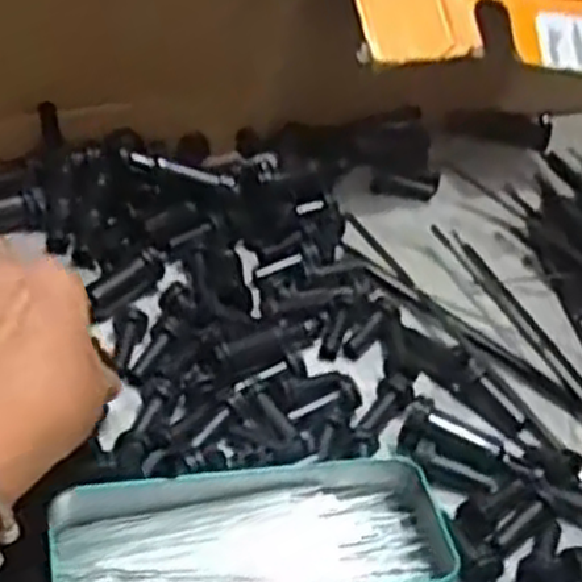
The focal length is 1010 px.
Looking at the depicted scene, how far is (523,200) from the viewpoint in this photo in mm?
620

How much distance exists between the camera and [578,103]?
2.204ft

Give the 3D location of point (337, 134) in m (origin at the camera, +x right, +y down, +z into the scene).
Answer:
(0.031, -0.103, 0.688)

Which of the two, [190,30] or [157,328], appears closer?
[157,328]

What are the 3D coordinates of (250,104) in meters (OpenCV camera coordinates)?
(-0.027, -0.123, 0.683)

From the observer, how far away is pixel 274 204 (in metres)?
0.589

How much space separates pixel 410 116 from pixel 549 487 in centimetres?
33.0

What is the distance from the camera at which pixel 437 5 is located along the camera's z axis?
589 mm

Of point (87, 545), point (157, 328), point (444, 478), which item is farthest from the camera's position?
point (157, 328)

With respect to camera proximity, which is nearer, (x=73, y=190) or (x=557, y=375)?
(x=557, y=375)

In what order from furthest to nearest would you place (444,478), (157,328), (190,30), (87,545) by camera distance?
1. (190,30)
2. (157,328)
3. (444,478)
4. (87,545)

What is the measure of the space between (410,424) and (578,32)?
0.978 ft

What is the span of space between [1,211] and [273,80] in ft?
0.683

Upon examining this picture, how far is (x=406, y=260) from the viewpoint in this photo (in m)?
0.602

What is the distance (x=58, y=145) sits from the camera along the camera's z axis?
24.18 inches

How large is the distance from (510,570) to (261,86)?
379 millimetres

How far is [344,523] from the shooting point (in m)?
0.410

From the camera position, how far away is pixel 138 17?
0.566m

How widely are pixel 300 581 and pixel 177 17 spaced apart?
0.333 metres

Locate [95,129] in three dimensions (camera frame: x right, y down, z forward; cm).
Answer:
(-12.0, -9.8, 62.3)

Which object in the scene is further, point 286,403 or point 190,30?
point 190,30

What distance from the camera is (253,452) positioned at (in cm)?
44.5

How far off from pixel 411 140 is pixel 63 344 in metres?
0.368
